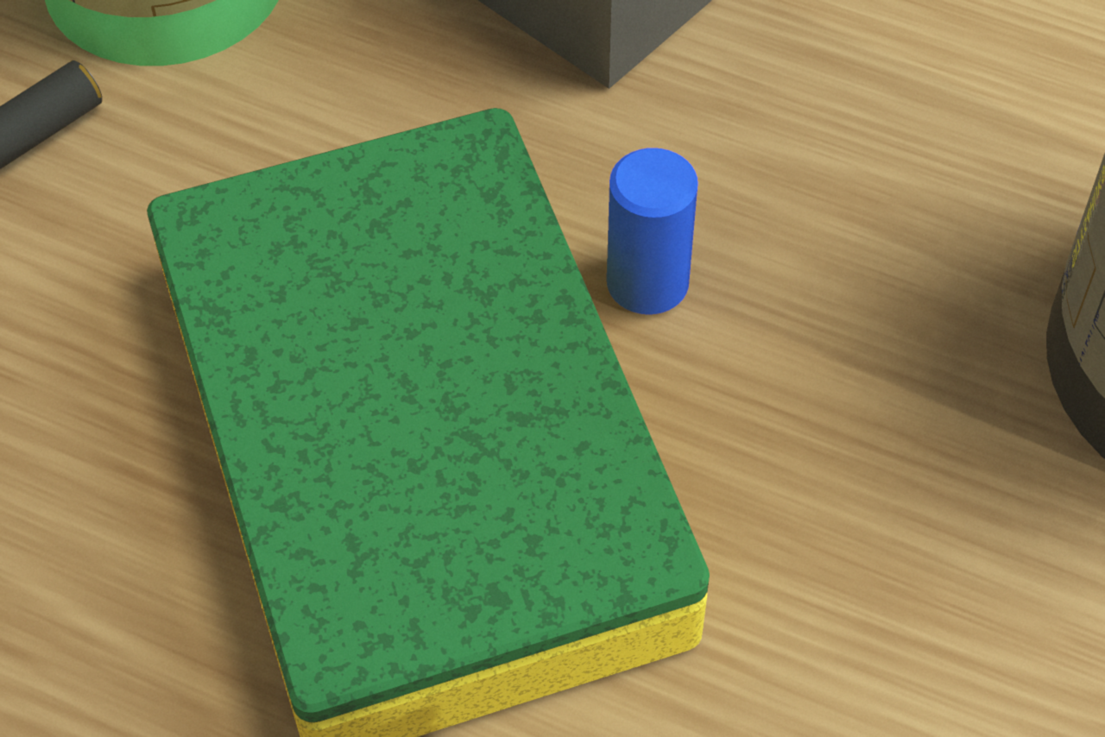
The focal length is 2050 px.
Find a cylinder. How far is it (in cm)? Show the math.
Position in the image: (650, 229)
Endpoints: (608, 228), (692, 233)
Size in the image = sqrt((692 - 608)^2 + (233 - 228)^2) = 84 px
True size ≈ 1.6 cm
Depth = focal length * true size / size in the image = 2050 * 1.6 / 84 = 39.0 cm
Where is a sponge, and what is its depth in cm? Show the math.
Position in the image: (425, 432)
Endpoints: (225, 484), (621, 368)
Size in the image = sqrt((621 - 225)^2 + (484 - 368)^2) = 413 px
True size ≈ 7.2 cm
Depth = focal length * true size / size in the image = 2050 * 7.2 / 413 = 35.7 cm
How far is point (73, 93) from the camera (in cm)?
41.7
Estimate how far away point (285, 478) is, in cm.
34.9
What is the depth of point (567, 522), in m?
0.34
